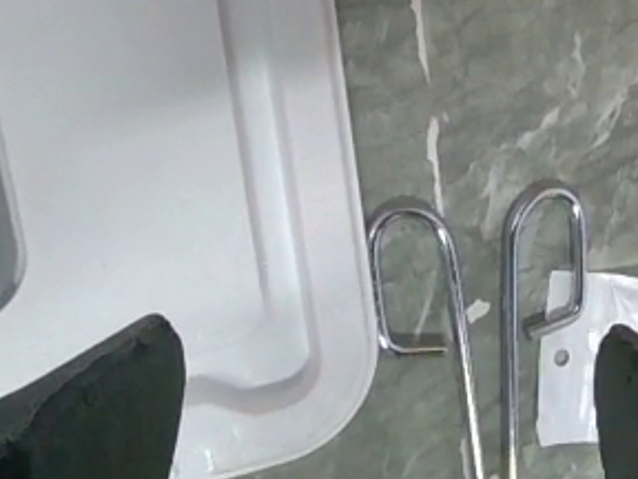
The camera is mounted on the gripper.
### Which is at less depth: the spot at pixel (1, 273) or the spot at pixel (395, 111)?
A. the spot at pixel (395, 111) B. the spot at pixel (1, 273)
B

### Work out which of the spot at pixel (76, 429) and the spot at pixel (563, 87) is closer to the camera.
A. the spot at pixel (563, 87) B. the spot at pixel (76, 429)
B

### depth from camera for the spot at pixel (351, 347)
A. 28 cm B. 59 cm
A

